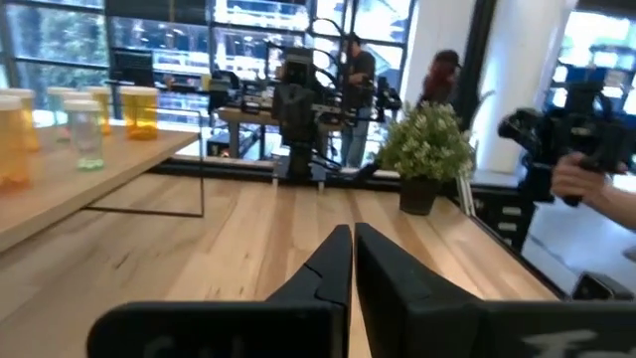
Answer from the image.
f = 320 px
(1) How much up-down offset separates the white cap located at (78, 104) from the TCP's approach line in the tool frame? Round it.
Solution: 1 in up
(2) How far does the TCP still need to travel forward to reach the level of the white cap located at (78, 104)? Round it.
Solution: approx. 8 in
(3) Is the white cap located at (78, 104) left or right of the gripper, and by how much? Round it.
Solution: 9 in to the left
